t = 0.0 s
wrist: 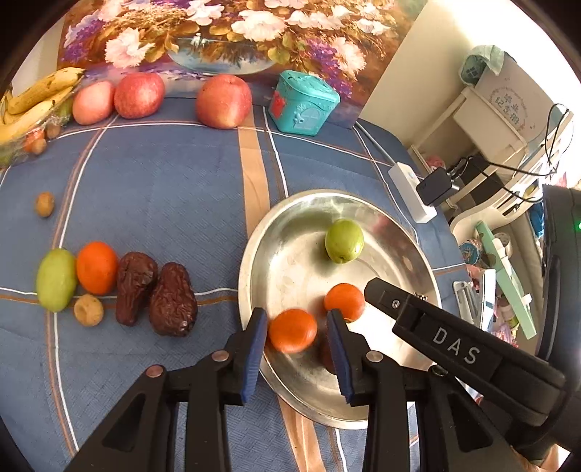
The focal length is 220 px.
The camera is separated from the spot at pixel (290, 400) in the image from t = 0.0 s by 4.9 inches.
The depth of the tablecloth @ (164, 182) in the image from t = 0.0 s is 7.2 inches.
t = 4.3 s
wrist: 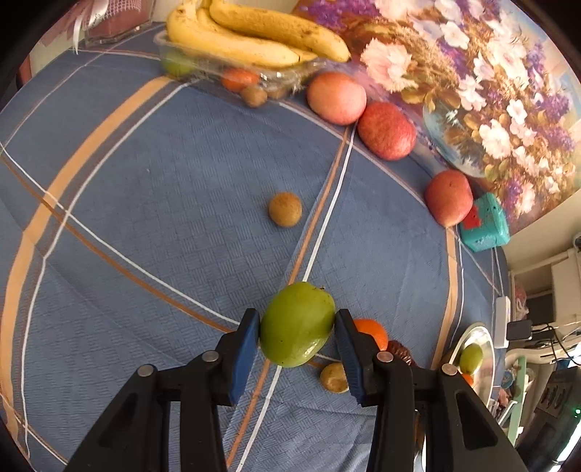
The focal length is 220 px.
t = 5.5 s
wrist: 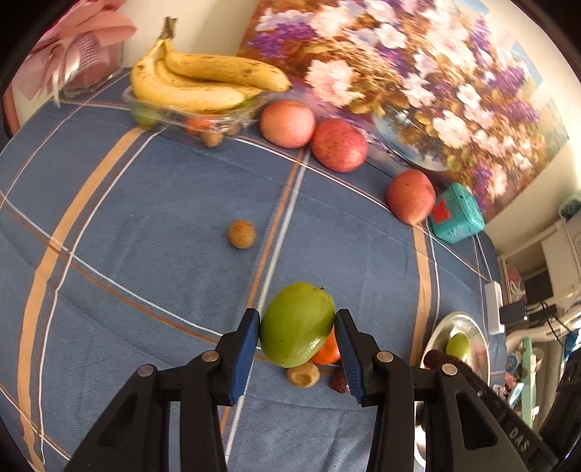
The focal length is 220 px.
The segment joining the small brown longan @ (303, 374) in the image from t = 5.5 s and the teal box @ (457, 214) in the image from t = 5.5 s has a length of 12.8 inches.
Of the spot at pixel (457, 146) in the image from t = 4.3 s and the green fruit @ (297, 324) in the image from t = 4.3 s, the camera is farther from the spot at pixel (457, 146) in the image from t = 4.3 s.
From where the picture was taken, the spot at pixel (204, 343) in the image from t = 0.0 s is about 5.8 inches away.
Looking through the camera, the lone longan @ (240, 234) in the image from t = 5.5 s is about 7.4 inches away.
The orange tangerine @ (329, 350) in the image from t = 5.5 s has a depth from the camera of 6.6 inches.
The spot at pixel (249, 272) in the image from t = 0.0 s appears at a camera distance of 6.1 inches.
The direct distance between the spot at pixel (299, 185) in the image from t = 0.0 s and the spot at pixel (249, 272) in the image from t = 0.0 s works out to 5.2 inches.
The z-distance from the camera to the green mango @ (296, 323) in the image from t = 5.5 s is 4.2 inches.
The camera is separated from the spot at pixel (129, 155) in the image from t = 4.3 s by 5.2 inches.
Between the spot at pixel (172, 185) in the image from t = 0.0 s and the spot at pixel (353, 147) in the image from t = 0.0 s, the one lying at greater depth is the spot at pixel (353, 147) in the image from t = 0.0 s.
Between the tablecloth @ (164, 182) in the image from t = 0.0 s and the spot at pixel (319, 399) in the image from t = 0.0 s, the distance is 9.4 inches.
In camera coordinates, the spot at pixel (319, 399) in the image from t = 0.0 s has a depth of 5.8 inches.
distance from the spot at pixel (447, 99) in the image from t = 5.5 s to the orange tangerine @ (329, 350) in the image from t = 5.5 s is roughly 14.6 inches
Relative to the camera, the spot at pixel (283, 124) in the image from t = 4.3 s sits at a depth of 7.8 inches.
